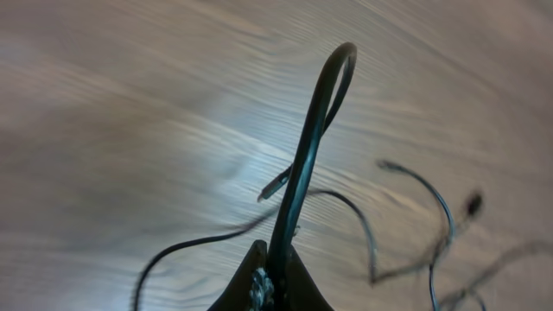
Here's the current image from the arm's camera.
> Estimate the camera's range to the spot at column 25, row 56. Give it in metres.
0.260
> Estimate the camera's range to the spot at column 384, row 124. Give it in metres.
0.373
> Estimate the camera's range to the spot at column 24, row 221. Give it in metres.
0.261
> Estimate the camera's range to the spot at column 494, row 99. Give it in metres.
0.430
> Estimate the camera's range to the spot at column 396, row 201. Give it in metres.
0.379
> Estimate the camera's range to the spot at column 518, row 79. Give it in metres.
0.444
